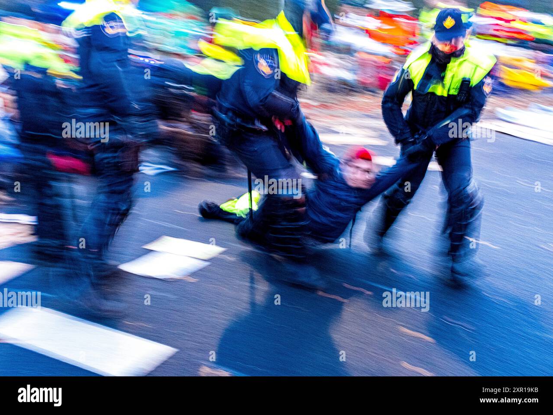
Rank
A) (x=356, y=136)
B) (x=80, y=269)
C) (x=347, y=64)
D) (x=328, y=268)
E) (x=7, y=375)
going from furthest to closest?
(x=347, y=64)
(x=356, y=136)
(x=328, y=268)
(x=80, y=269)
(x=7, y=375)

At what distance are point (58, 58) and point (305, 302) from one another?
83.6 inches

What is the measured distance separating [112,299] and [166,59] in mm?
3449

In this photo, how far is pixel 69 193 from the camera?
12.9 feet

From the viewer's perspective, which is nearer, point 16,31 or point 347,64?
point 16,31

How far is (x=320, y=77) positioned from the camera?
10.8m

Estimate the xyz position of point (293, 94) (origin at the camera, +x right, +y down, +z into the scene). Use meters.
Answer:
(0.11, -0.74, 3.82)

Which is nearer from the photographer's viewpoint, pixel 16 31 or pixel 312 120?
pixel 16 31

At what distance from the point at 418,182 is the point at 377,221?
1.53 ft

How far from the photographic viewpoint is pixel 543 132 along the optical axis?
8.66 metres

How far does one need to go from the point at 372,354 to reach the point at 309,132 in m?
1.67

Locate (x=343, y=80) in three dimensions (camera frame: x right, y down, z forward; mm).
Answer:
(1241, -2357, 10762)

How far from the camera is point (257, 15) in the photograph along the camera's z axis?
11.6 m

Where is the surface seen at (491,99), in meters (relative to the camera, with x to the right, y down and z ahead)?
(3.87, -1.94, 10.42)

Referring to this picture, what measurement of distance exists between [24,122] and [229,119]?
1217 millimetres

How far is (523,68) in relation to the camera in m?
11.9

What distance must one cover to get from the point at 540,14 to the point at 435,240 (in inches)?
544

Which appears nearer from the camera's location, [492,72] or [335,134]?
[492,72]

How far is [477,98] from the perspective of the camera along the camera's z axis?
12.6 feet

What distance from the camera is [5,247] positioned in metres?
4.36

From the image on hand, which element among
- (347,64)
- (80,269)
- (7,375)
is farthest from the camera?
(347,64)

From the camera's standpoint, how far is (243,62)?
140 inches

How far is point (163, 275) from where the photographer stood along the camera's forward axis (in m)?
4.07
